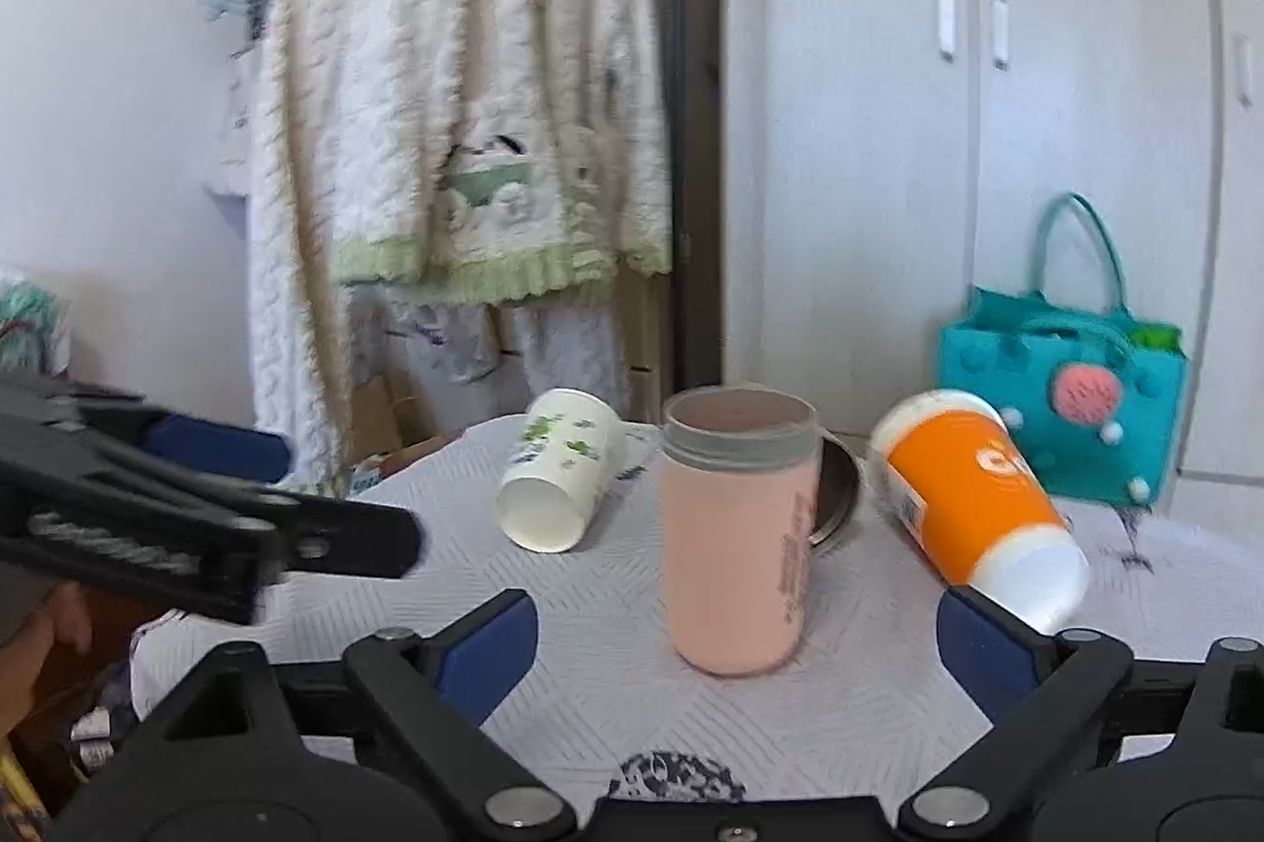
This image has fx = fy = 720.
**Question:** If someone pokes the right side of the tall pink cup at (739,470) from the camera's perspective, does it slide closer or farther with respect to the orange cup at (949,470)?
**Answer:** farther

**Question:** Would it be a mistake to say the tall pink cup at (739,470) is farther from the camera than the teal handbag at (1090,391)?
**Answer:** yes

**Question:** Were the tall pink cup at (739,470) and the teal handbag at (1090,391) swapped, would the camera then see the teal handbag at (1090,391) to the right or left of the tall pink cup at (739,470)?
**Answer:** left

**Question:** Would `dist(the tall pink cup at (739,470)) < dist(the teal handbag at (1090,391))` evaluate to true, with dist measured from the camera?
**Answer:** yes

